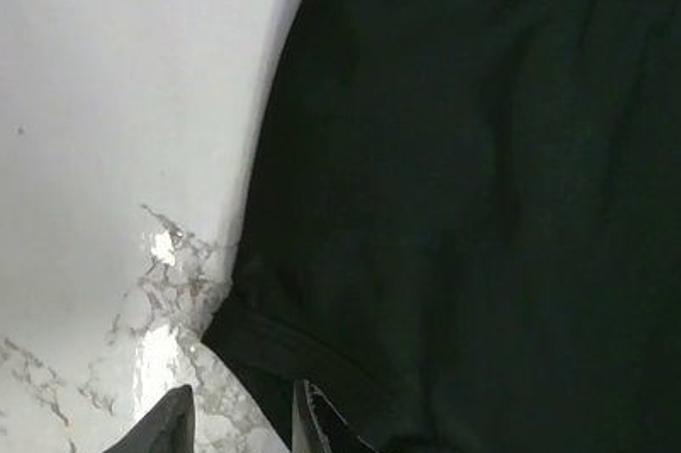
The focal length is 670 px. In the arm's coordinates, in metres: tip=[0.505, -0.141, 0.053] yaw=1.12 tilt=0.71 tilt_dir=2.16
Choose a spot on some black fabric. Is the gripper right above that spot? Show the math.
Black fabric: at (512, 246)
Spot straight below the gripper: (189, 352)
Error right in the picture ≈ 0.102 m
Error up in the picture ≈ 0.023 m
Picture right, in the arm's axes = (cos(yaw), sin(yaw)) = (cos(1.12), sin(1.12)) = (0.436, 0.900)
Picture up, in the arm's axes = (-sin(yaw), cos(yaw)) = (-0.900, 0.436)
Move = error right * picture right + error up * picture up = 0.102 * (0.436, 0.900) + 0.023 * (-0.900, 0.436) = (0.024, 0.102) m
New position = tip + move = (0.505, -0.141) + (0.024, 0.102) = (0.529, -0.039) m
Length of the move = sqrt(0.024^2 + 0.102^2) = 0.105 m
Lined up (within 0.02 m)? 0.105 >= 0.02, so no
